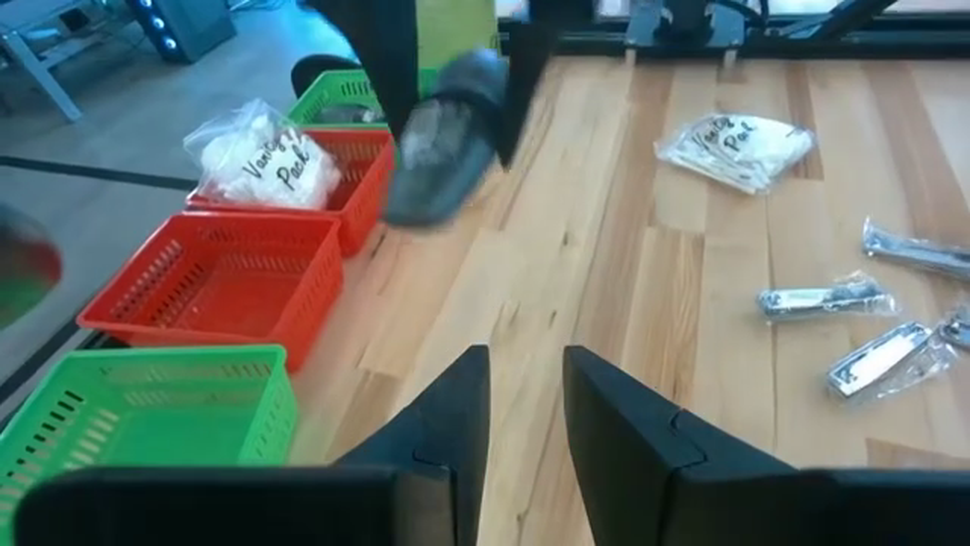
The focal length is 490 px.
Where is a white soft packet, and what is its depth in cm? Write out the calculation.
Position in the image: (261, 155)
Edge pixels: (185, 147), (334, 158)
Apparent size = √((334 - 185)² + (158 - 147)²) = 149 px
Physical size ≈ 12.0 cm
Depth = focal length × physical size / apparent size = 490 × 12.0 / 149 = 39.5 cm
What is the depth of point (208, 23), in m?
3.183
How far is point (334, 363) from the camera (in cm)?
34.2
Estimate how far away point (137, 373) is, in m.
0.308
